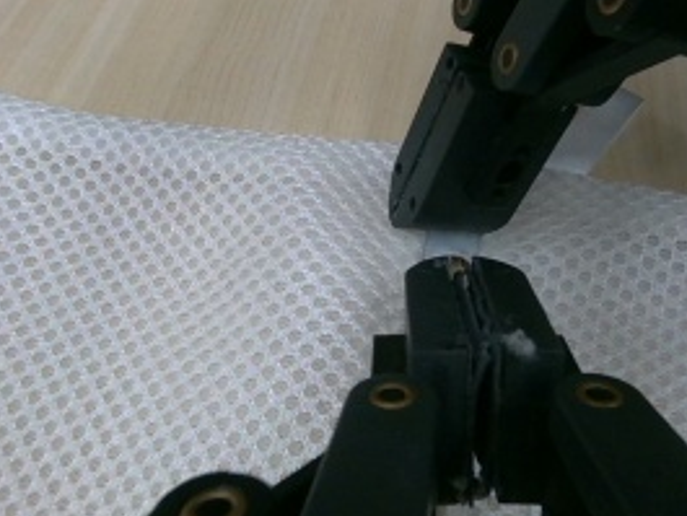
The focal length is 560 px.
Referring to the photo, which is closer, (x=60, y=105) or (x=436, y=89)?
(x=436, y=89)

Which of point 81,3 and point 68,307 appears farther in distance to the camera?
point 81,3

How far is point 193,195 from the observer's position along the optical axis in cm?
13.5

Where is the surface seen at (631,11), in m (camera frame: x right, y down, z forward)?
(0.035, -0.030, 0.065)

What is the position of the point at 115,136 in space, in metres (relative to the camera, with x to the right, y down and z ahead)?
(-0.054, -0.029, 0.142)

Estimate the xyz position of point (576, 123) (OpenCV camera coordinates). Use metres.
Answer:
(0.057, -0.033, 0.131)

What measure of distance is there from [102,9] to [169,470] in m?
0.14

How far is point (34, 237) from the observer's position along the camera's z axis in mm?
133

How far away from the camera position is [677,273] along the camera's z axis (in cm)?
11.2

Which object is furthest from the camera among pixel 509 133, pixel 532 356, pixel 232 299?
pixel 232 299

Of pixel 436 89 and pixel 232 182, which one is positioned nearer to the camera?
pixel 436 89

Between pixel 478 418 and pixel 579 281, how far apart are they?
0.05 m

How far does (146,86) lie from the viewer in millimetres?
161

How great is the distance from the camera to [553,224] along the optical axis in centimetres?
12.2

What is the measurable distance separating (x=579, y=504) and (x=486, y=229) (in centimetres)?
6.9

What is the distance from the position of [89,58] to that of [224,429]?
116 mm

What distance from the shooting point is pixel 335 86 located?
6.17 inches

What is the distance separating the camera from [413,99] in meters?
0.15

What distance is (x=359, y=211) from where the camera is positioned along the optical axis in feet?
0.42

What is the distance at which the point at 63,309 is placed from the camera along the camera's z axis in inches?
4.92

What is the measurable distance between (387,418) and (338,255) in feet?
0.20

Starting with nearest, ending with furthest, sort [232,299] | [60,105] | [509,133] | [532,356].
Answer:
[532,356] < [509,133] < [232,299] < [60,105]
